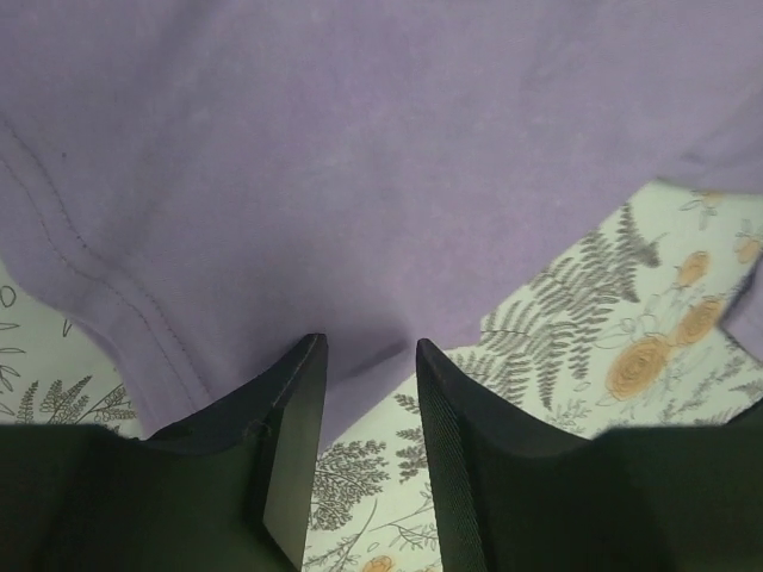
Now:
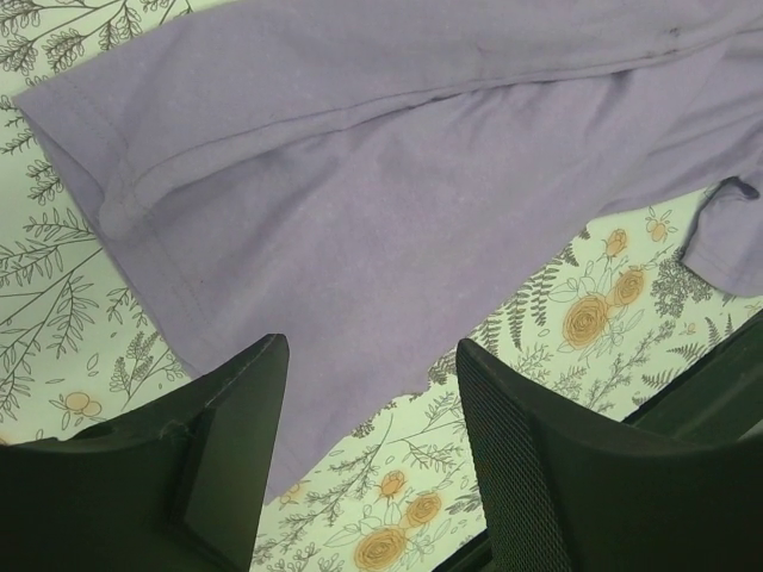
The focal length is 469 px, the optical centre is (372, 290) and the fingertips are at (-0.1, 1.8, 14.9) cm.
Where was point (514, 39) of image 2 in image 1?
out of view
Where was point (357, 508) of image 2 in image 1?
out of view
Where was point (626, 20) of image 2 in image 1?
out of view
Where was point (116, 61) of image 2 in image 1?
out of view
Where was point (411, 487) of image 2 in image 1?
[401, 569]
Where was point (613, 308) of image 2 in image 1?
[674, 348]
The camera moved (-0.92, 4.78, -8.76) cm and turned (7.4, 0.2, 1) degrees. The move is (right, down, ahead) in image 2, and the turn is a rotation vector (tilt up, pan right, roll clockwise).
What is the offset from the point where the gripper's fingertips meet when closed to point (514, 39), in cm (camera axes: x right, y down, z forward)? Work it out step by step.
Same point in image 1: out of view, so can't triangulate
Estimated depth ≈ 22.3 cm
Right of the camera ≈ 6.8 cm
Down from the camera ≈ -12.1 cm
Offset = (right, down, depth) - fingertips = (6.8, -12.1, 22.3) - (-0.1, 1.8, 14.9) = (6.9, -13.9, 7.4) cm
Between the fingers? no
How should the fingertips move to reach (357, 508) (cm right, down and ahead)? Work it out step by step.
Same point in image 1: out of view, so can't triangulate
Estimated depth ≈ 30.6 cm
Right of the camera = (x - centre x) × depth / focal length = (357 - 372) × 30.6 / 469 = -1.0 cm
Down from the camera = (y - centre y) × depth / focal length = (508 - 290) × 30.6 / 469 = 14.2 cm
Offset = (right, down, depth) - fingertips = (-1.0, 14.2, 30.6) - (-0.1, 1.8, 14.9) = (-0.9, 12.4, 15.7) cm
Between the fingers? no
